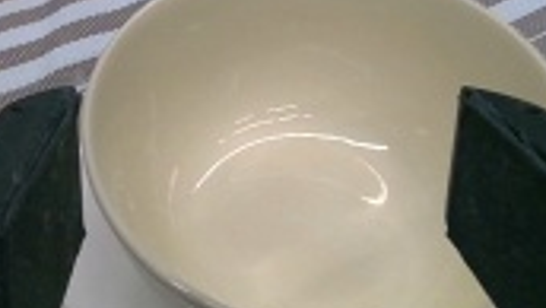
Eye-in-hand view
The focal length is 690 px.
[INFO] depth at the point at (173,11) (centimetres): 19.4
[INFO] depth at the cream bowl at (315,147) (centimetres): 24.8
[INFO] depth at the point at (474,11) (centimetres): 19.9
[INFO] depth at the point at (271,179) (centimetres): 23.9
